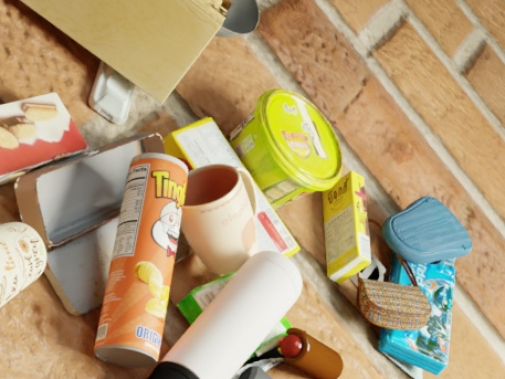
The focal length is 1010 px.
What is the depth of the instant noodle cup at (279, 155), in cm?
129.6
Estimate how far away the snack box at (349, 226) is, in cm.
135.3
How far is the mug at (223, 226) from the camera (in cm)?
112.5
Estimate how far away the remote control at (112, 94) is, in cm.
121.1
